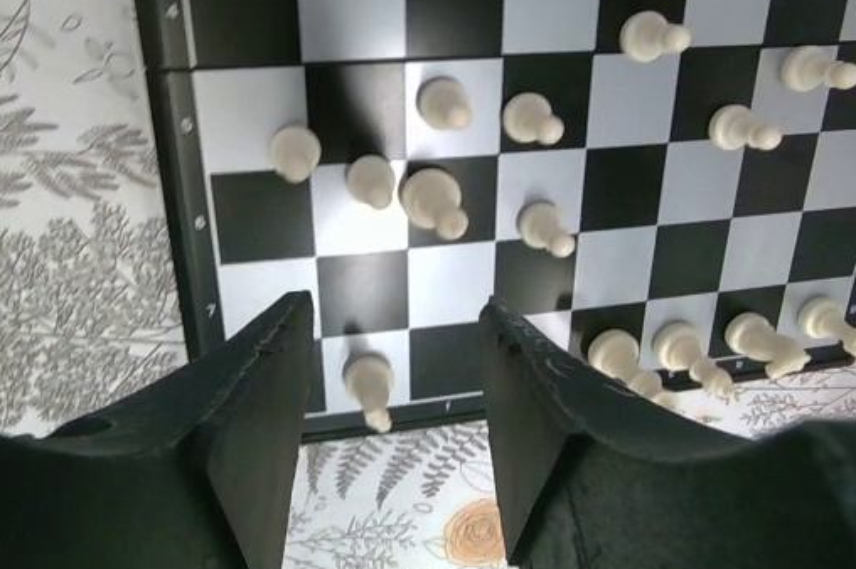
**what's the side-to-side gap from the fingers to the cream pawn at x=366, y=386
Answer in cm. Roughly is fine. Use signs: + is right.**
-1

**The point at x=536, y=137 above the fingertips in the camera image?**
yes

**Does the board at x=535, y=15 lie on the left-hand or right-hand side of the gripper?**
right

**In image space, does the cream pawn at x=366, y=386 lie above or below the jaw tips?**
below

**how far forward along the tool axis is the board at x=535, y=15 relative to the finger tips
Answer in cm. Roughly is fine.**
10

